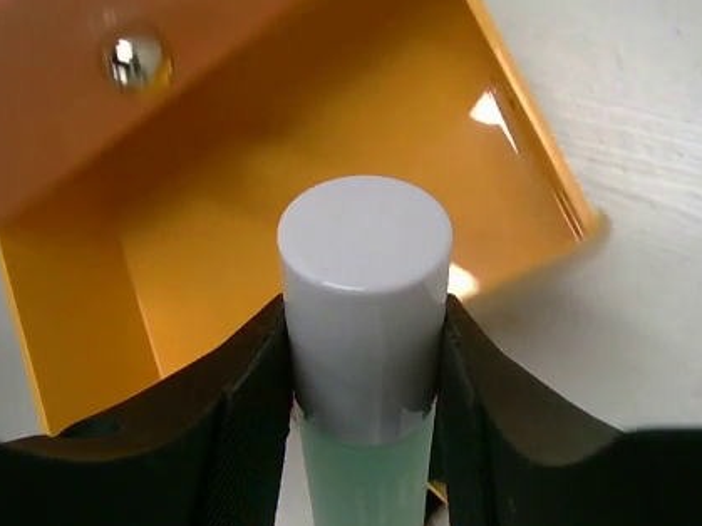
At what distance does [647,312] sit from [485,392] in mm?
283

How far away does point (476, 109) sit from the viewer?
10.88 inches

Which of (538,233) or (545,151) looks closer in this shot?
(545,151)

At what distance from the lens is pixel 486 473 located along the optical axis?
0.239ft

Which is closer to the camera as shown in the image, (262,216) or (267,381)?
(267,381)

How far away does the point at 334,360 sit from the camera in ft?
0.403

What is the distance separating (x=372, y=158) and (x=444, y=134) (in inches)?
1.35

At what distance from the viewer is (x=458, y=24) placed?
11.00 inches

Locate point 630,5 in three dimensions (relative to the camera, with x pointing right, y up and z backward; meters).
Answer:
(0.156, 0.143, -0.349)

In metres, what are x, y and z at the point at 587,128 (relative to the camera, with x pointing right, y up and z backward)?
(0.131, 0.075, -0.354)

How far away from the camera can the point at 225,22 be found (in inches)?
8.68

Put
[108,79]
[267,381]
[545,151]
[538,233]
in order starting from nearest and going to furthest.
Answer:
1. [267,381]
2. [545,151]
3. [108,79]
4. [538,233]

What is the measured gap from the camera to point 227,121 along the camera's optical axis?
0.321m

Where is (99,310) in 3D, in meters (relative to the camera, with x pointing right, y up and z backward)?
(-0.114, -0.022, -0.308)

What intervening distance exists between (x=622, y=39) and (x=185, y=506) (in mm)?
358

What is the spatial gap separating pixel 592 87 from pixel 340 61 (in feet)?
0.491

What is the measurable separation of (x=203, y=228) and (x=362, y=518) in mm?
198

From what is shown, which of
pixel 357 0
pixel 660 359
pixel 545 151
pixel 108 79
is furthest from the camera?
pixel 660 359

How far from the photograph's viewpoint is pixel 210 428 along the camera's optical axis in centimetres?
8.1

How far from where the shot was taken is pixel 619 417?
340 millimetres

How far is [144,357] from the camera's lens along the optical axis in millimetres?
321

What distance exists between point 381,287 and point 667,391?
0.917 ft

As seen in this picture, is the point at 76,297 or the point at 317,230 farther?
the point at 76,297
